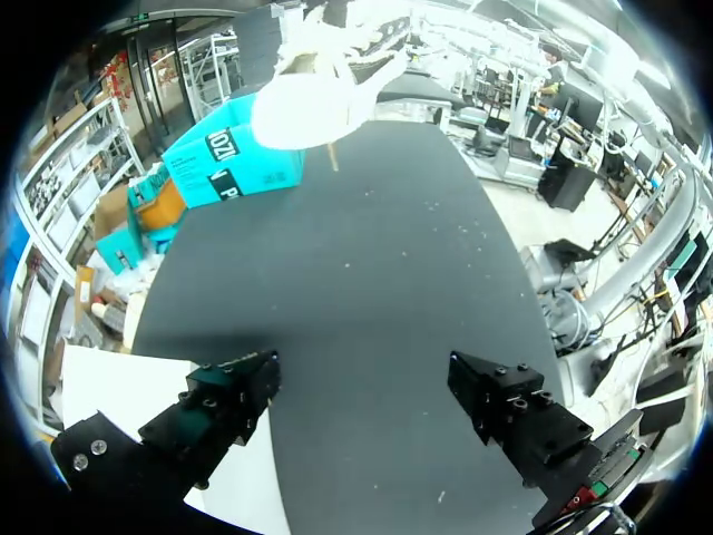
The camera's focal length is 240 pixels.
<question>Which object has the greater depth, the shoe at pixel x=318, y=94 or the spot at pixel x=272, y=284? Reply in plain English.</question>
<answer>I'd go with the spot at pixel x=272, y=284.</answer>
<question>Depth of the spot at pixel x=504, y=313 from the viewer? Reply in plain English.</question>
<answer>Roughly 294 millimetres.</answer>
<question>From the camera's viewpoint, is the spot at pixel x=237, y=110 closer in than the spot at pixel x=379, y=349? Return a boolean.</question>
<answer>false</answer>
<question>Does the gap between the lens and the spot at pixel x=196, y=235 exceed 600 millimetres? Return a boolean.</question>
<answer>false</answer>
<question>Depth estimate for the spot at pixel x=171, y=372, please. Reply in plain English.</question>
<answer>Its depth is about 140 millimetres.</answer>
